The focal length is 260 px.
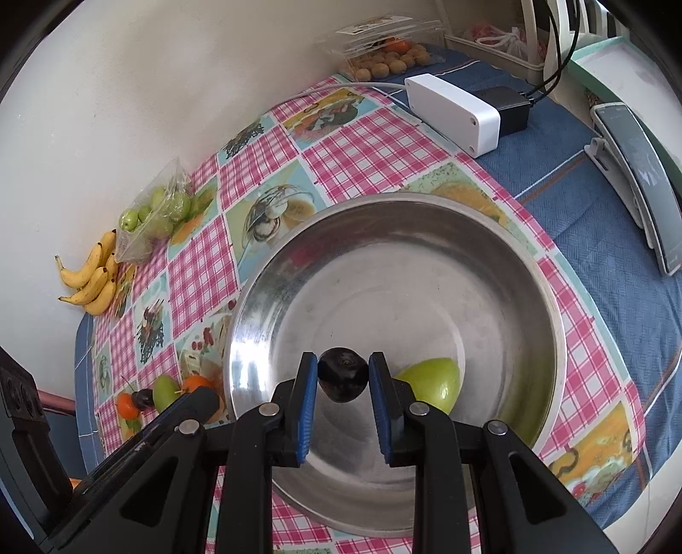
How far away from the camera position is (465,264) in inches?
6.59

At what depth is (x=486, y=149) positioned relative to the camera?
0.184m

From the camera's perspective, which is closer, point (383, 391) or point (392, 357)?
point (383, 391)

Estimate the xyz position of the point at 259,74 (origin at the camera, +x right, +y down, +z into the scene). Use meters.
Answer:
(-0.136, -0.368, 0.309)

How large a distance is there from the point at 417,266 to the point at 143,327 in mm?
388

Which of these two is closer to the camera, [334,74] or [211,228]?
[211,228]

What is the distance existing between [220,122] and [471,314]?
476 mm

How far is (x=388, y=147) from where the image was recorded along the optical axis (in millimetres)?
235

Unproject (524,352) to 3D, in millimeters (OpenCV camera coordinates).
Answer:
(116, 37, 131)

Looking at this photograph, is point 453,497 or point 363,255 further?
point 363,255

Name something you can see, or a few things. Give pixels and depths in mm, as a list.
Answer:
- green fruit (434,381): 130 mm
- dark plum (343,379): 118 mm
- steel bowl (550,298): 113 mm
- white box (451,113): 180 mm

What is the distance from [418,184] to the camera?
208 mm

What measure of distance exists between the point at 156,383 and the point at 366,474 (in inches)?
9.22

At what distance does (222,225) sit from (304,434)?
0.289 meters

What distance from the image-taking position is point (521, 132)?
7.17 inches

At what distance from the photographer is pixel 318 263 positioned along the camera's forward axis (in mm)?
213

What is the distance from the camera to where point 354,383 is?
11.8 centimetres

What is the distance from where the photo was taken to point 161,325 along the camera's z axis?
0.295 meters
